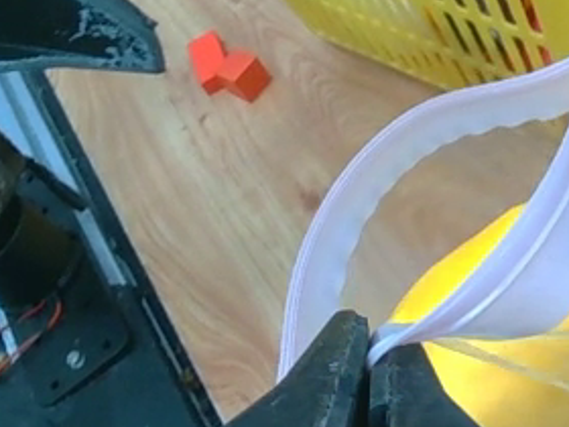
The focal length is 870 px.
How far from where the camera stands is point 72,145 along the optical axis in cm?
70.2

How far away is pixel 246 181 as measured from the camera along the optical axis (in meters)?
0.598

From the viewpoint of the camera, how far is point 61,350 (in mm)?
580

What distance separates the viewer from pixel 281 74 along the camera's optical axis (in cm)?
63.9

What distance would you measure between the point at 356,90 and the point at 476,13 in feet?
0.611

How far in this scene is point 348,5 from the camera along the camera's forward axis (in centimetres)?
52.4

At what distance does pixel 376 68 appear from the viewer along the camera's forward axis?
1.964 feet

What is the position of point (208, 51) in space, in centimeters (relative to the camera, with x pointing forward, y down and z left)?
(66.6, -12.0, 5.4)

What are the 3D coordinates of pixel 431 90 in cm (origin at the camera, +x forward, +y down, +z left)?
(56.5, -8.1, -9.8)

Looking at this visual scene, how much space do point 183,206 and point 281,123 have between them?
0.088 meters

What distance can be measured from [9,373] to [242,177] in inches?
7.75

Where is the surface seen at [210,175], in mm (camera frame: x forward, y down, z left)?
(616, -26, 48)

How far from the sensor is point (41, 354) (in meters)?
0.585

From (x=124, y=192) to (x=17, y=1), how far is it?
42.4cm

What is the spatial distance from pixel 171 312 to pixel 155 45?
35.9cm

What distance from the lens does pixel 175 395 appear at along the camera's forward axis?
527 millimetres

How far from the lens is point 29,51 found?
0.774 ft
